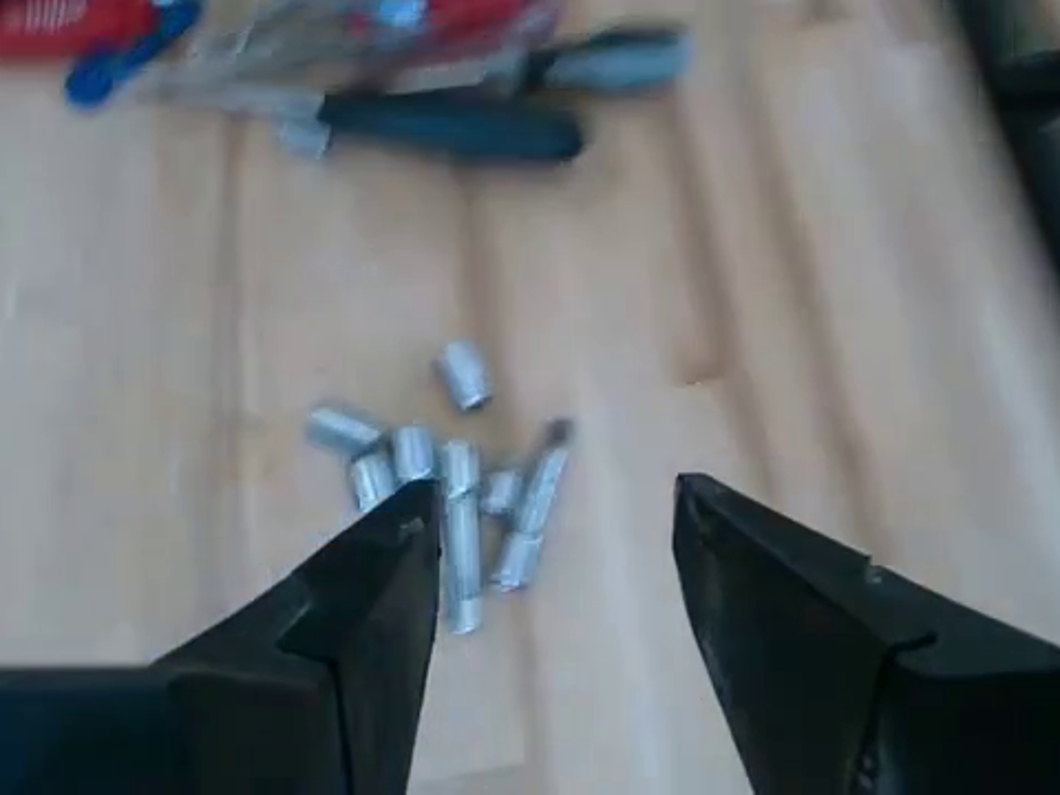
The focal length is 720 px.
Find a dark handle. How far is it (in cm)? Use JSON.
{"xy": [471, 129], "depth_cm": 30.9}
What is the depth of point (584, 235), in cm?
33.1
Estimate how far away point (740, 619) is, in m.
0.083
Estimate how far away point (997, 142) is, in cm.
40.3
